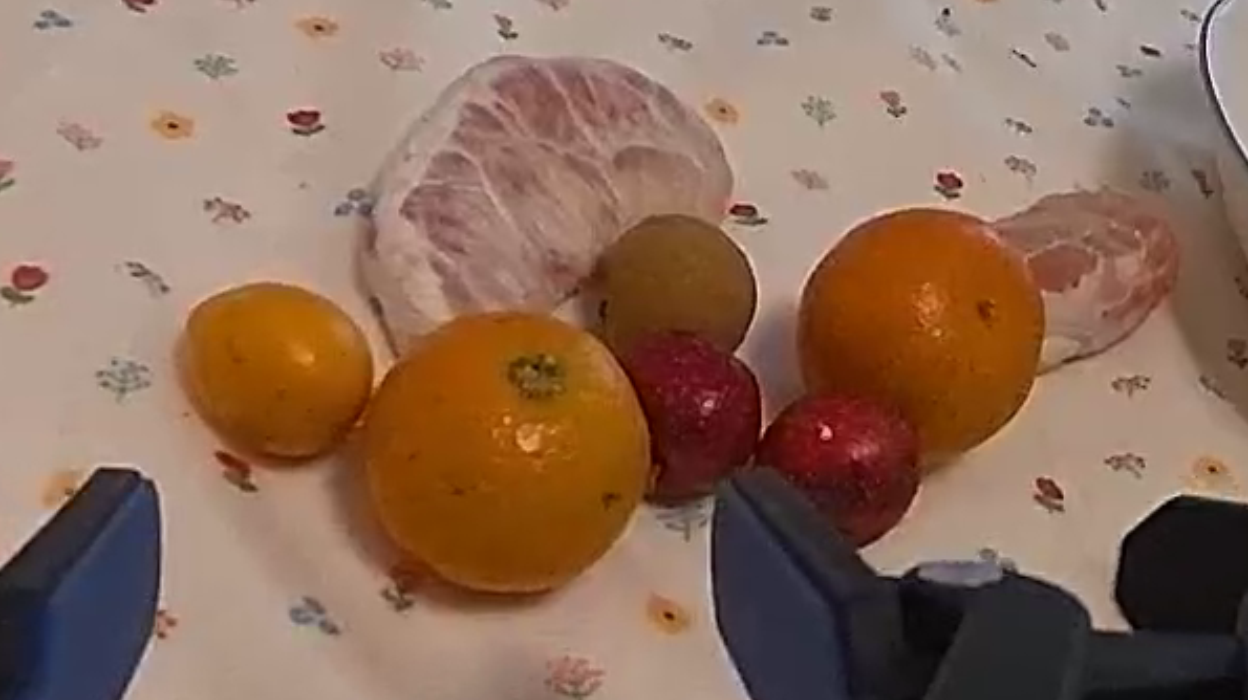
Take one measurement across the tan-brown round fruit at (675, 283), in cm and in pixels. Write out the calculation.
Physical span ≈ 2.7 cm
Edge pixels: (594, 283), (756, 283)
Apparent span = 756 − 594 = 162 px
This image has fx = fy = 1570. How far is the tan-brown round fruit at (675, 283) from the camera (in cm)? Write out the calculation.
Distance = focal length × physical span ÷ apparent span = 1570 × 2.7 ÷ 162 = 26.2 cm
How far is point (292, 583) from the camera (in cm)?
20.4
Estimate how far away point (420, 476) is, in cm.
20.0
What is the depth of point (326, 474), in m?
0.220
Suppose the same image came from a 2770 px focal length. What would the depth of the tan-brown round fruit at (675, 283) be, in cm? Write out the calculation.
Distance = focal length × physical span ÷ apparent span = 2770 × 2.7 ÷ 162 = 46.2 cm
